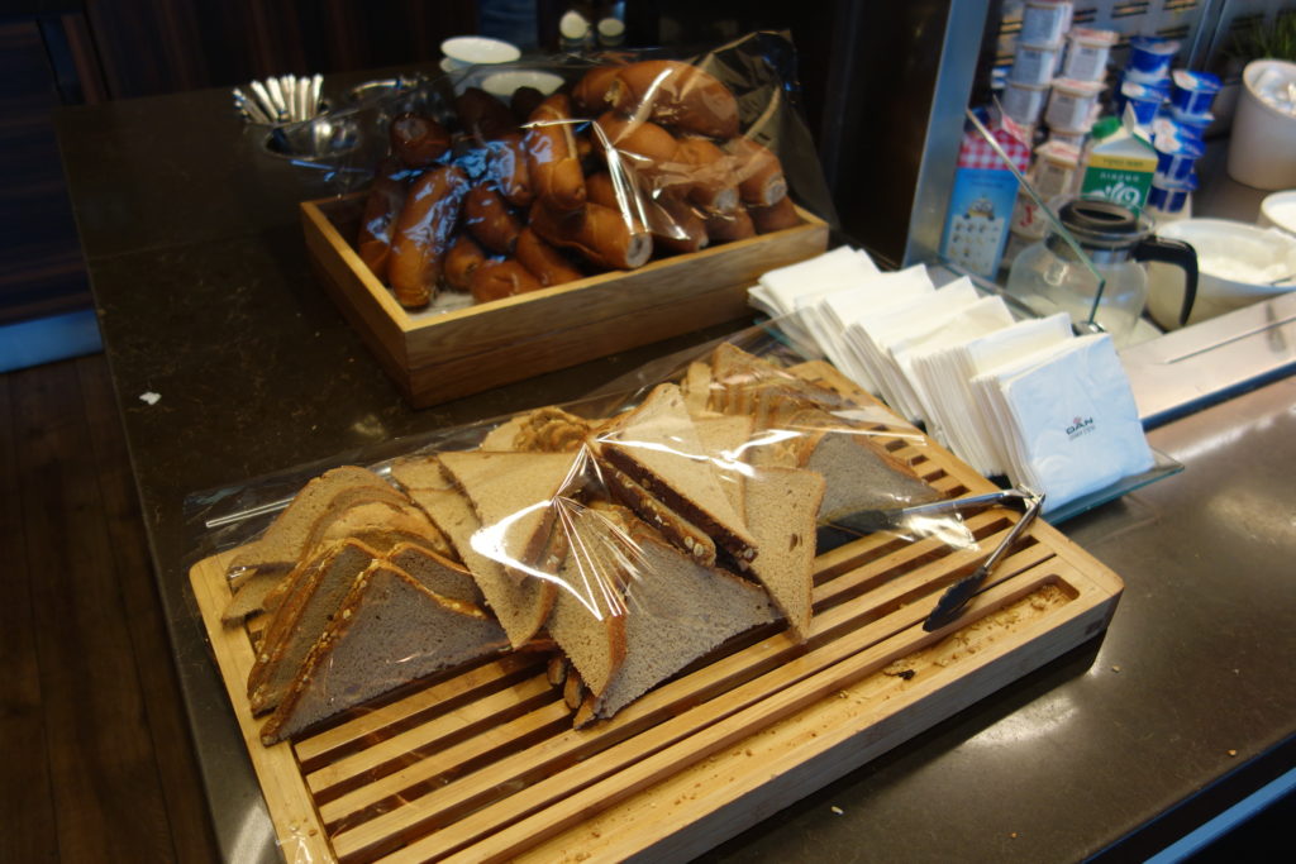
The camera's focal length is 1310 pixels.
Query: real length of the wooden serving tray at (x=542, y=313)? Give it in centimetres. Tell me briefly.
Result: 38.2 cm, roughly.
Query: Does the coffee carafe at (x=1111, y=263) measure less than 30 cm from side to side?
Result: yes
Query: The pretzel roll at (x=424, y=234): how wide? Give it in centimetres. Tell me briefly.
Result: Close to 4.4 cm.
